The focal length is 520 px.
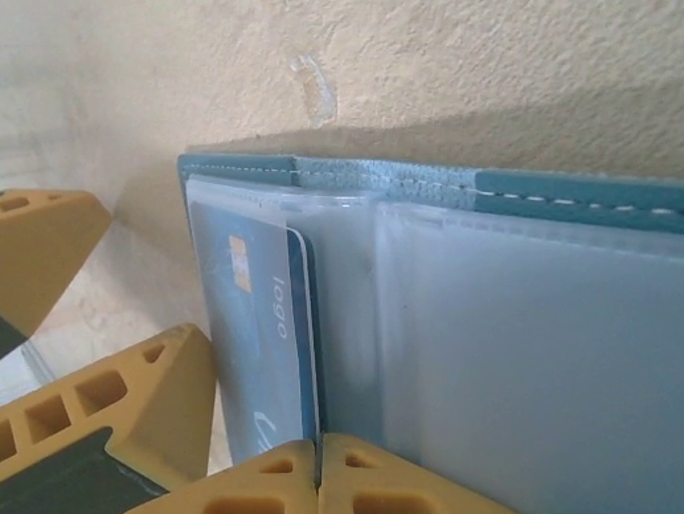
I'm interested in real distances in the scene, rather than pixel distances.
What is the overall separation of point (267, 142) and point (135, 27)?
0.065m

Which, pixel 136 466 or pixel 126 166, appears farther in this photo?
pixel 126 166

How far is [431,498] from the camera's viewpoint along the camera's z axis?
0.230 feet

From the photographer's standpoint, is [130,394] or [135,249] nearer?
[130,394]

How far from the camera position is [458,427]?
0.251ft

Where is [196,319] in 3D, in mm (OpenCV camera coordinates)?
(-48, 21, 169)

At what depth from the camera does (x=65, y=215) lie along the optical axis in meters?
0.193

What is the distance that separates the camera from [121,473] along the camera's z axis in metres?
0.104

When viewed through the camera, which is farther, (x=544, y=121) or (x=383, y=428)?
(x=383, y=428)

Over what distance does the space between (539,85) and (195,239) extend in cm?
8.7

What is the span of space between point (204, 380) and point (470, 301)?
84 mm

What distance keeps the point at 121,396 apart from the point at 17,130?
247 millimetres

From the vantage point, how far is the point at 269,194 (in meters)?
0.093

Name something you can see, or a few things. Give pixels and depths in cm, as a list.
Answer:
- blue credit card [267,358]: 10.5 cm

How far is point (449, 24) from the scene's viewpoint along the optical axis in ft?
0.236

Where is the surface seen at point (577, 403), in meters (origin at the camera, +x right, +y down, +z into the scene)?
(0.028, 0.017, 0.062)

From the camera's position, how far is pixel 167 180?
0.155 m

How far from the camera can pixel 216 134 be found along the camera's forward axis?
126 mm
